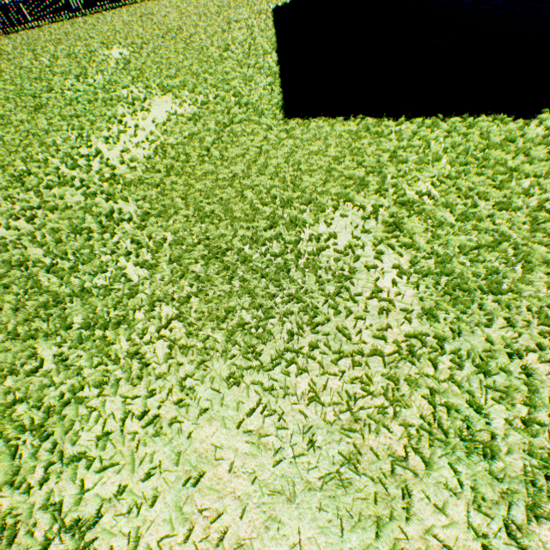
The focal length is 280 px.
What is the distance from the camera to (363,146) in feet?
13.1

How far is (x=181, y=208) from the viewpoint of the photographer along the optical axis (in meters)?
3.67

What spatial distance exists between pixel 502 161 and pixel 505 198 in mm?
691

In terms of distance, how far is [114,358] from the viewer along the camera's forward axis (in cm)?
248

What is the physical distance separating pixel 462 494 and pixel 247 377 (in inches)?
62.4

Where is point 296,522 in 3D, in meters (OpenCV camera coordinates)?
(0.13, 1.54, 1.71)

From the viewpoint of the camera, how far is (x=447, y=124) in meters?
4.10

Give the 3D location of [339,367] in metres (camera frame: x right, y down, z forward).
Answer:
(0.52, 0.75, 2.22)

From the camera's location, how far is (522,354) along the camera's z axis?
6.79 ft

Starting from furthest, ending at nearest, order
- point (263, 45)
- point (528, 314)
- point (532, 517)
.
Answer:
point (263, 45), point (528, 314), point (532, 517)

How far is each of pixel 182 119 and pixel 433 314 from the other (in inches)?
219

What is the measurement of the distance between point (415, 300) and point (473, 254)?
2.49ft

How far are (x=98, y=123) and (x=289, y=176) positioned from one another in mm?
4927

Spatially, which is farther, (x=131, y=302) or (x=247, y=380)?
(x=131, y=302)

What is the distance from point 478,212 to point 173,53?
9523 millimetres

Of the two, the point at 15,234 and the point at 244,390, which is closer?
the point at 244,390

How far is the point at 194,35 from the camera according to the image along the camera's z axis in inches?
368

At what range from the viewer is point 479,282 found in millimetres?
2443

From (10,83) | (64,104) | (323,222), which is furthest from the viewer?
(10,83)

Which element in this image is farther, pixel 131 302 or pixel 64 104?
pixel 64 104

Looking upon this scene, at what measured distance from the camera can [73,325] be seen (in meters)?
2.83

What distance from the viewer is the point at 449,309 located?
7.80ft

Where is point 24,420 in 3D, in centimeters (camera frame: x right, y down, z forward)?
(-210, 122, 231)
